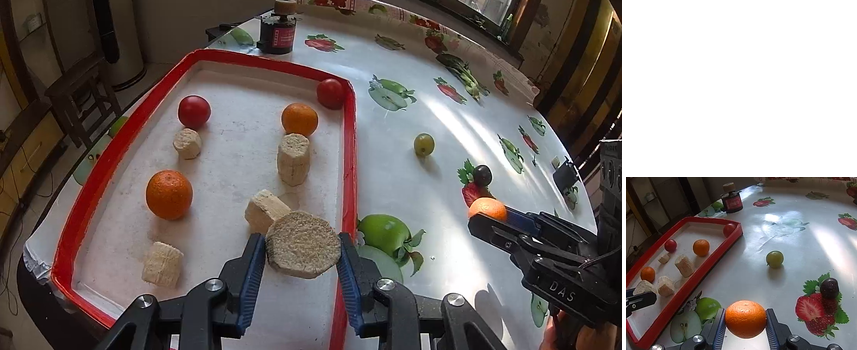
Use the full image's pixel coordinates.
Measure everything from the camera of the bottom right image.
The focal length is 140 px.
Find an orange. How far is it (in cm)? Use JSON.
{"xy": [745, 319], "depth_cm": 10.3}
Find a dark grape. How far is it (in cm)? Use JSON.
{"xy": [829, 288], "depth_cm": 14.9}
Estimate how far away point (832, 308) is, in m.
0.151
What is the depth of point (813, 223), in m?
0.275
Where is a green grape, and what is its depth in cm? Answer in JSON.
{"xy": [775, 259], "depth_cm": 20.4}
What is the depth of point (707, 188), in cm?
180.4
